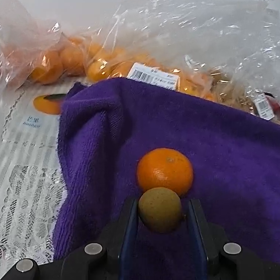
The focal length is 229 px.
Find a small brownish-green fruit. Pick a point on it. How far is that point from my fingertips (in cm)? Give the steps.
Where the fingertips would meet: pixel (161, 206), depth: about 13.1 cm
Small brownish-green fruit: pixel (160, 210), depth: about 11.3 cm
Forward = object depth - fingertip depth = 11.3 - 13.1 = -1.8 cm
Right of the fingertips: about -0.1 cm
Down from the fingertips: about -0.2 cm
Straight-line distance = sqrt(forward^2 + right^2 + down^2) = sqrt((-1.8)^2 + (-0.1)^2 + (-0.2)^2) = 1.8 cm
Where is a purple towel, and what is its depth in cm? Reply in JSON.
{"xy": [258, 172], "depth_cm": 22.7}
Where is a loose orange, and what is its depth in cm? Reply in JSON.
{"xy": [165, 171], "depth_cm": 15.3}
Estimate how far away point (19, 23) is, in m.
0.18
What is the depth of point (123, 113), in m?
0.19
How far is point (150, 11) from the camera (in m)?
0.27
